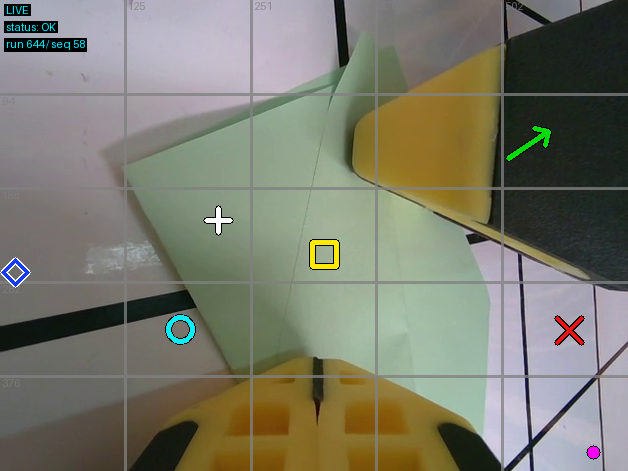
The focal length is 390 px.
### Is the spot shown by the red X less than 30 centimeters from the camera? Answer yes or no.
Yes

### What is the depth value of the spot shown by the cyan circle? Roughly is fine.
About 8 centimeters

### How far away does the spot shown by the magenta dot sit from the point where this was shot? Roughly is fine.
About 23 centimeters

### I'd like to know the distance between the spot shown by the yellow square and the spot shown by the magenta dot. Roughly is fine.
About 24 centimeters

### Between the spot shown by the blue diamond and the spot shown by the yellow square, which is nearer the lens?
The spot shown by the blue diamond

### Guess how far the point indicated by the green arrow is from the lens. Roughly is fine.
About 7 centimeters

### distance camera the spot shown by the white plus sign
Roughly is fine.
About 8 centimeters

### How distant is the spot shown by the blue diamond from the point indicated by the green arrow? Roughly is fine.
About 10 centimeters

